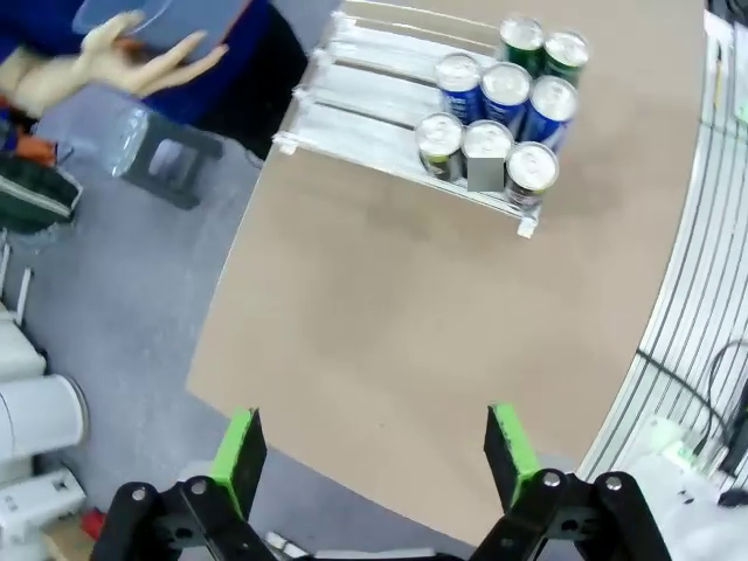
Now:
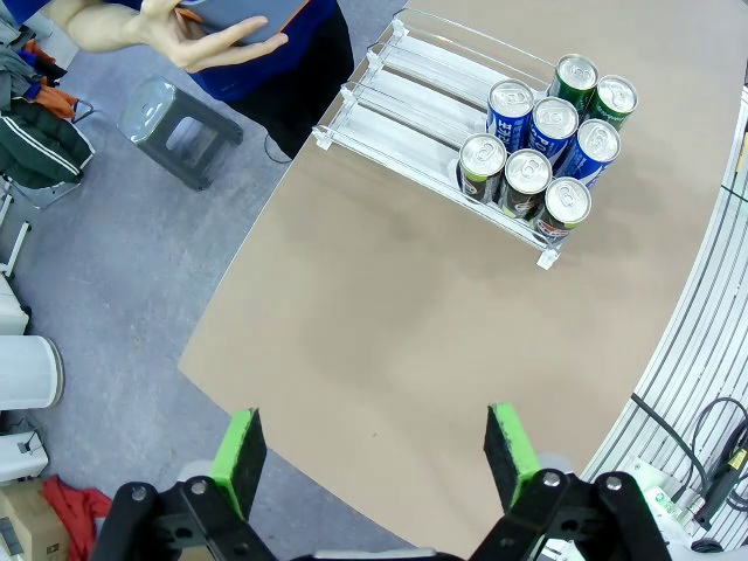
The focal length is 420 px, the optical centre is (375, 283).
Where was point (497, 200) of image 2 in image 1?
[466, 176]
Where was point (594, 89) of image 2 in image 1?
[542, 46]
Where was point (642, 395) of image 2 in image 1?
[649, 350]
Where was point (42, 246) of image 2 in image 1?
[47, 288]
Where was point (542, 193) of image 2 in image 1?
[506, 163]
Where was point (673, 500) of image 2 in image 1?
[696, 453]
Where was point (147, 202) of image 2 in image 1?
[142, 229]
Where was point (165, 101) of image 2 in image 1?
[139, 129]
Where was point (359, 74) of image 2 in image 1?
[310, 73]
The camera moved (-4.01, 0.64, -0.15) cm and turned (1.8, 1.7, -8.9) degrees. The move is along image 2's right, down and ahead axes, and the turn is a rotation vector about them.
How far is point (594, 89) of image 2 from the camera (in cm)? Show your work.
Same point in image 1: (542, 46)
Lens distortion: too large to triangulate
Depth by eye ≈ 40.3 cm
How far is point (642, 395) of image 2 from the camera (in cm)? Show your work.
Same point in image 1: (649, 350)
Lens distortion: too large to triangulate
Depth by eye ≈ 59.1 cm
